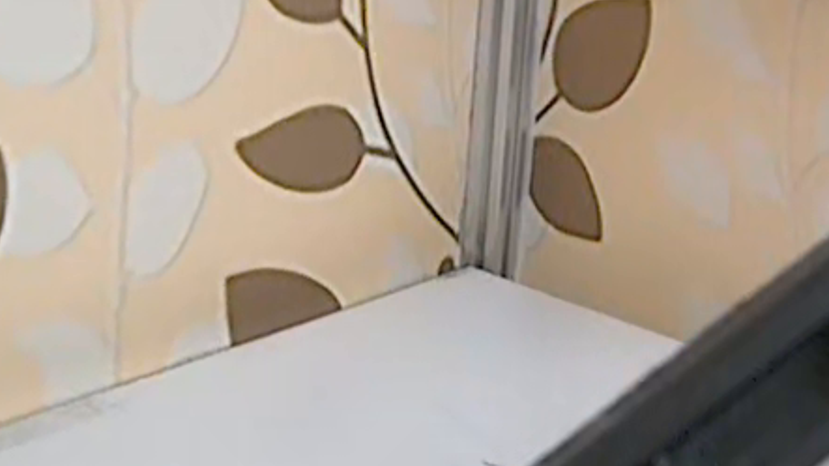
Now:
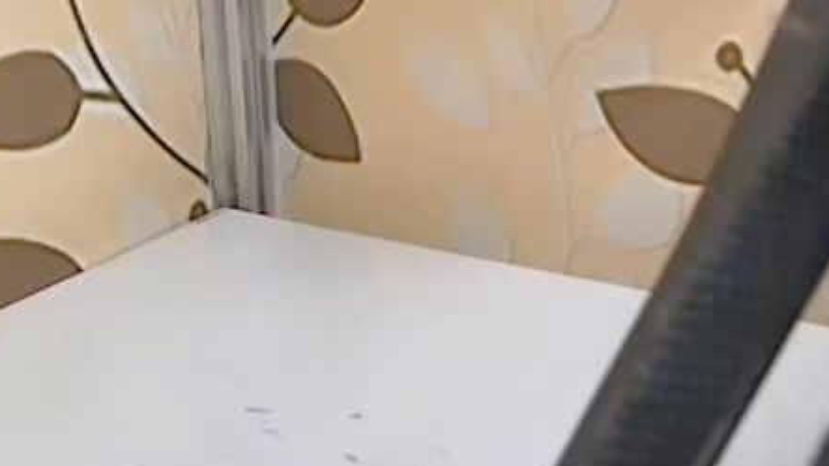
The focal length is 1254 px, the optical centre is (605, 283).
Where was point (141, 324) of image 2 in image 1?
[386, 364]
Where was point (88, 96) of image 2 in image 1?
[370, 150]
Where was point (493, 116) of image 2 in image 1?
[733, 217]
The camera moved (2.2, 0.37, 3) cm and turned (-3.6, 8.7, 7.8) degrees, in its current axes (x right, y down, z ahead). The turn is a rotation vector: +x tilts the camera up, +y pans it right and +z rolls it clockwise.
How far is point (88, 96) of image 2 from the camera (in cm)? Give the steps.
Match in image 1: (370, 150)
Lens distortion: small, but non-square pixels can throw off triangulation
Estimated depth ≈ 78.2 cm
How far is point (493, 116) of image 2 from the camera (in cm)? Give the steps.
Match in image 1: (733, 217)
Lens distortion: small, but non-square pixels can throw off triangulation
Estimated depth ≈ 84.5 cm
